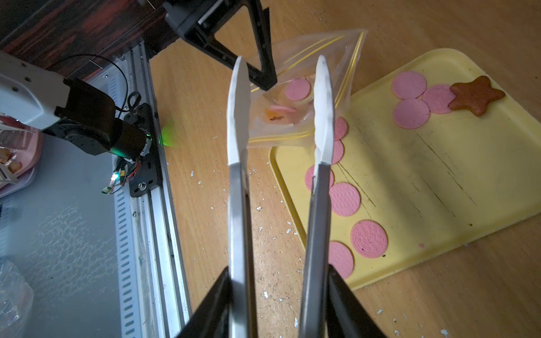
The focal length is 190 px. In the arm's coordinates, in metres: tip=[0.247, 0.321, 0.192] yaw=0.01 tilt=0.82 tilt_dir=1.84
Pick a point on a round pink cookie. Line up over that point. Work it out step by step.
Round pink cookie: at (369, 236)
Going straight down, the gripper lands at: (274, 275)
Error right in the picture ~ 0.075 m
Error up in the picture ~ 0.017 m
Picture right, in the arm's axes = (cos(yaw), sin(yaw)) = (cos(0.01), sin(0.01)) = (1.000, 0.010)
Picture up, in the arm's axes = (-sin(yaw), cos(yaw)) = (-0.010, 1.000)
Move = error right * picture right + error up * picture up = 0.075 * (1.000, 0.010) + 0.017 * (-0.010, 1.000) = (0.075, 0.018) m
New position = tip + move = (0.247, 0.321) + (0.075, 0.018) = (0.322, 0.339) m
Length of the move = sqrt(0.075**2 + 0.018**2) = 0.077 m
Lined up to begin with (within 0.02 m)? 0.077 >= 0.02, so no
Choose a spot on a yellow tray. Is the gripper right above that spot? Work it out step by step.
Yellow tray: at (446, 180)
Going straight down, the gripper lands at: (274, 275)
Error right in the picture ~ 0.172 m
Error up in the picture ~ 0.079 m
Picture right, in the arm's axes = (cos(yaw), sin(yaw)) = (cos(0.01), sin(0.01)) = (1.000, 0.010)
Picture up, in the arm's axes = (-sin(yaw), cos(yaw)) = (-0.010, 1.000)
Move = error right * picture right + error up * picture up = 0.172 * (1.000, 0.010) + 0.079 * (-0.010, 1.000) = (0.171, 0.081) m
New position = tip + move = (0.247, 0.321) + (0.171, 0.081) = (0.418, 0.402) m
Length of the move = sqrt(0.171**2 + 0.081**2) = 0.189 m
Lined up (within 0.02 m)? 0.189 >= 0.02, so no
